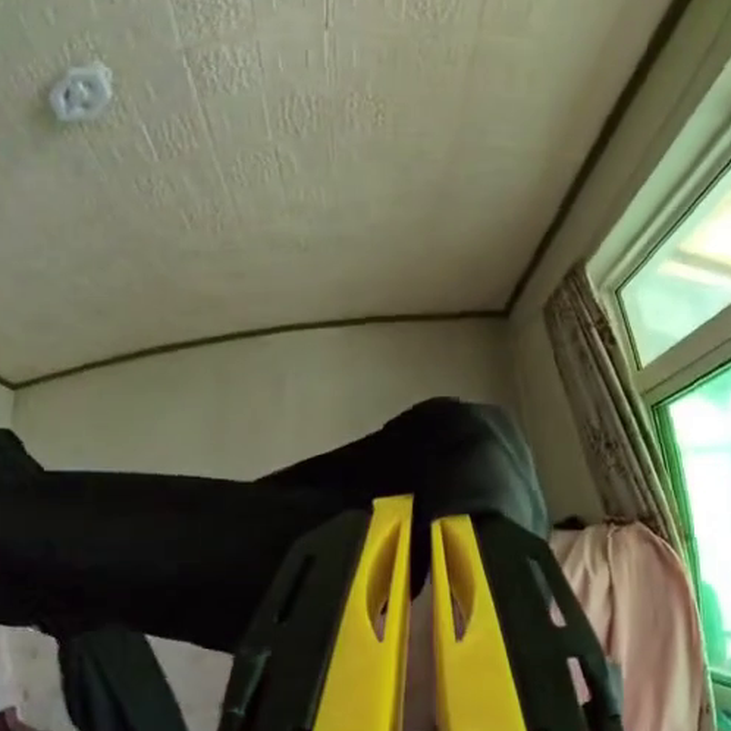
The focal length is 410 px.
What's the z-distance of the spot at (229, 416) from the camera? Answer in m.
Roughly 2.48 m
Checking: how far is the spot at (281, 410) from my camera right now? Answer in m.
Roughly 2.49 m
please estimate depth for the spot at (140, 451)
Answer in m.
Roughly 2.42 m
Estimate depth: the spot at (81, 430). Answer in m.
Roughly 2.52 m
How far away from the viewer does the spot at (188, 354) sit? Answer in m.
Roughly 2.68 m
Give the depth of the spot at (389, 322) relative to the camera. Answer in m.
Roughly 2.71 m
